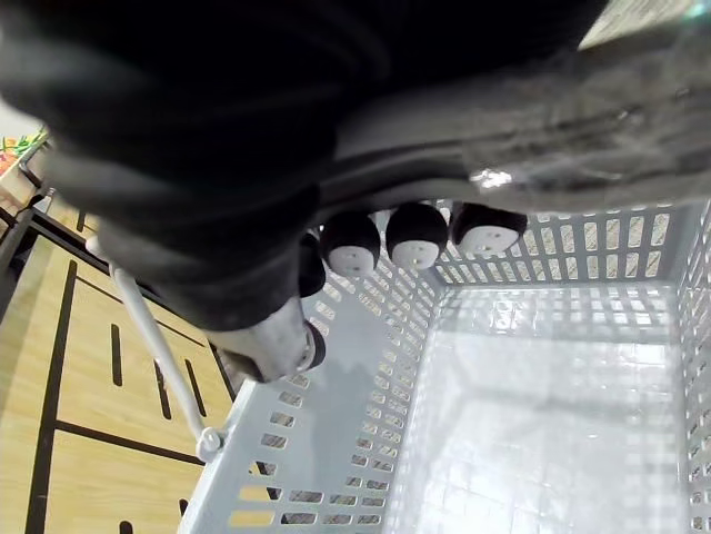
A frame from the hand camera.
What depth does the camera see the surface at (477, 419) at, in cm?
Around 29.9 cm
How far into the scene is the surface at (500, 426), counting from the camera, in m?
Around 0.290 m
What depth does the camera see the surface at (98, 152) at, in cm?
Around 4.0 cm
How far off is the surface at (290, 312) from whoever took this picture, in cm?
Around 6.7 cm
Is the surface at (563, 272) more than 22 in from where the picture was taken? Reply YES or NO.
NO
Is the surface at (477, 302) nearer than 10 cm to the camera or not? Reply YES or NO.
NO
